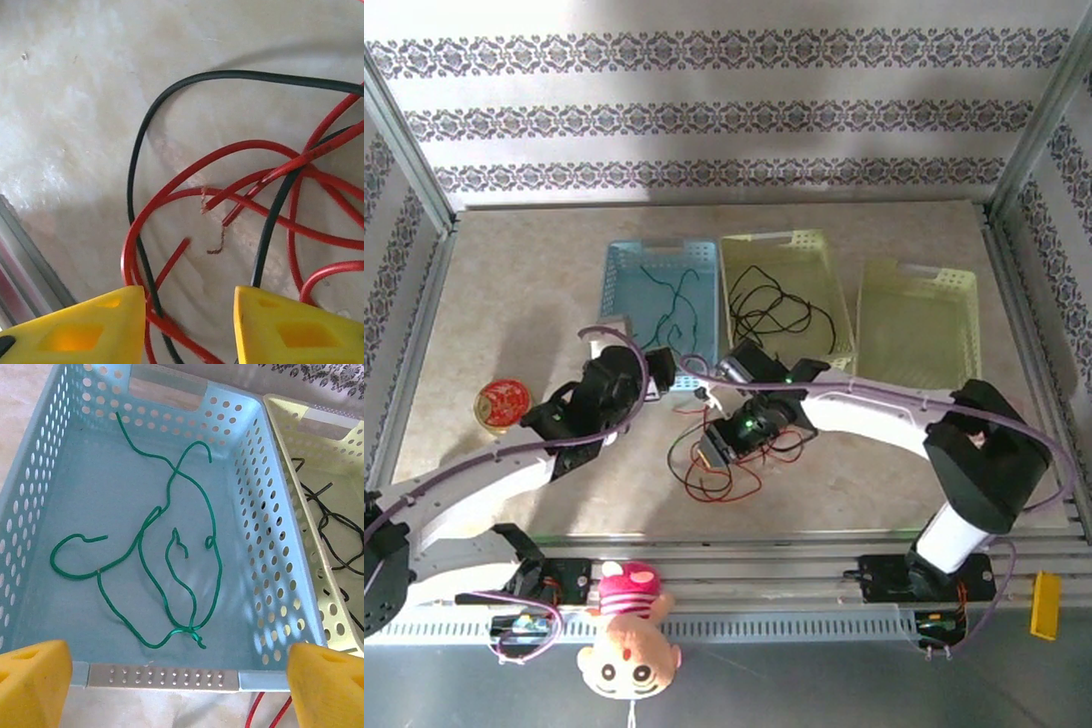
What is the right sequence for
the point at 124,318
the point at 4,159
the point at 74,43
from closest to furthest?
the point at 124,318
the point at 74,43
the point at 4,159

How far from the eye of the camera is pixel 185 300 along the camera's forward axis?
15.8 cm

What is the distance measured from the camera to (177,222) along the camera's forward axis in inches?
6.03

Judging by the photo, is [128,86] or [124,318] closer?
[124,318]

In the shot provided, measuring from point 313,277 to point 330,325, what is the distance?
58 millimetres

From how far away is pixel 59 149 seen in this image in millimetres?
186

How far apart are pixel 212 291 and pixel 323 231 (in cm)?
5.8

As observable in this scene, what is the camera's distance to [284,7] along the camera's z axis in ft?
0.386

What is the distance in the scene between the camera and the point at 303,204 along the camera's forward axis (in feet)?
0.407

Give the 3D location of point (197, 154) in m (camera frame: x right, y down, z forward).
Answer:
(0.007, -0.012, 0.143)

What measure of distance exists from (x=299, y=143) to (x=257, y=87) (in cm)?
2.7

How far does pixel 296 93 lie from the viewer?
120 millimetres

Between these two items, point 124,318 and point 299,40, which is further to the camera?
point 299,40

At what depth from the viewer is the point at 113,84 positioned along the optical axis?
160 millimetres

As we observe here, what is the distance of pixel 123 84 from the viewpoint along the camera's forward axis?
0.157 metres

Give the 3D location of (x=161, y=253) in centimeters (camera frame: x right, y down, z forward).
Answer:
(-1.0, 3.5, 16.1)

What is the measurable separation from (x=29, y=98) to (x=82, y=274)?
108mm

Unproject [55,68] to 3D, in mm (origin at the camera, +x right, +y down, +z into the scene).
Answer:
(-69, -62, 178)

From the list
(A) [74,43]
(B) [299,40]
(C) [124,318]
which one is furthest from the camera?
(A) [74,43]

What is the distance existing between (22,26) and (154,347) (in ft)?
0.633

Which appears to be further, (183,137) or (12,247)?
(12,247)

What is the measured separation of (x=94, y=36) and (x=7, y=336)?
142 millimetres

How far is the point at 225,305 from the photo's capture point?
0.147 m
